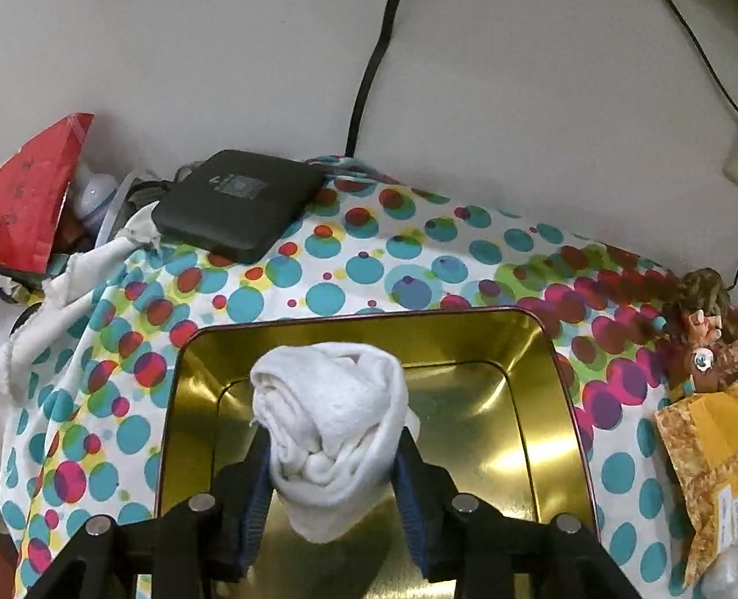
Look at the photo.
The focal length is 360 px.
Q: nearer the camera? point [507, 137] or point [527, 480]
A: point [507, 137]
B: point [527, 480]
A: B: point [527, 480]
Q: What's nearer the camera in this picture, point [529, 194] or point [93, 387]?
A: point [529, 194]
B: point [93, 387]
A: B: point [93, 387]
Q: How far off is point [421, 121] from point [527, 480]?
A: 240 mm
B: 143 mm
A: A: 240 mm
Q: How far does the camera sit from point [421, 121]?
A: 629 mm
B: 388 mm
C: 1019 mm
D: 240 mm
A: D: 240 mm
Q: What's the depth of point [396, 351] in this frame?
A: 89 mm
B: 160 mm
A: B: 160 mm
